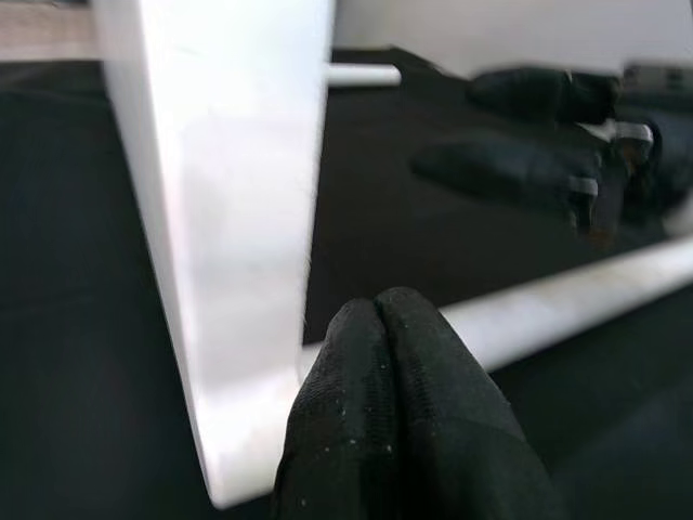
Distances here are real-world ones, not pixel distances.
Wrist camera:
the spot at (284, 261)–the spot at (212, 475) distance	9.4 cm
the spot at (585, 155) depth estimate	17.5 cm
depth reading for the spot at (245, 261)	13.5 cm
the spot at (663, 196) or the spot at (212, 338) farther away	The spot at (663, 196)
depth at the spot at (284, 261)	14.2 cm
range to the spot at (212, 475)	17.1 cm
